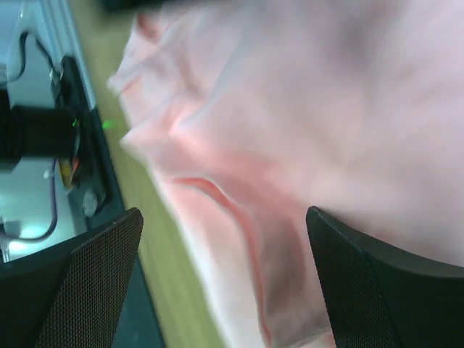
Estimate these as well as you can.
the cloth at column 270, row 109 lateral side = right
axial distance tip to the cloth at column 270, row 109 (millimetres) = 56
